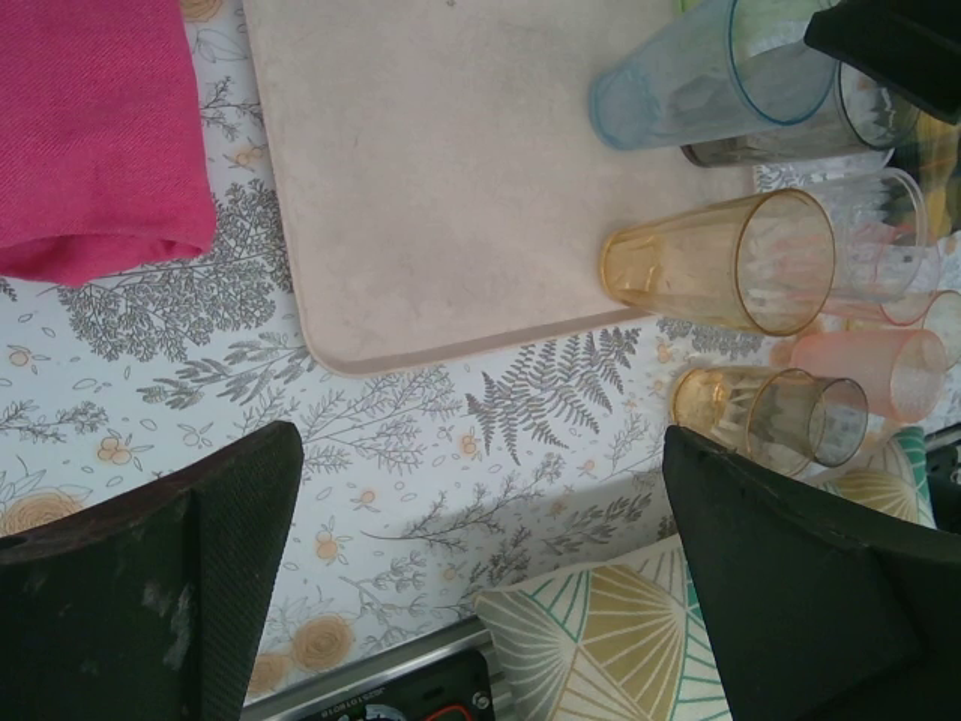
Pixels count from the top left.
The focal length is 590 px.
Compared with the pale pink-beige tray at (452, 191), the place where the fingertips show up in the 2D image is lower.
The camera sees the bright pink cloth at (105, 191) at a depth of 28.2 centimetres.
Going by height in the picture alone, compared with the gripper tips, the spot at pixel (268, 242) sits higher.
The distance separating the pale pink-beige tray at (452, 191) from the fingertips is 27.3 centimetres.
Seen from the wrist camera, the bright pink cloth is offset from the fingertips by 18.2 centimetres left.
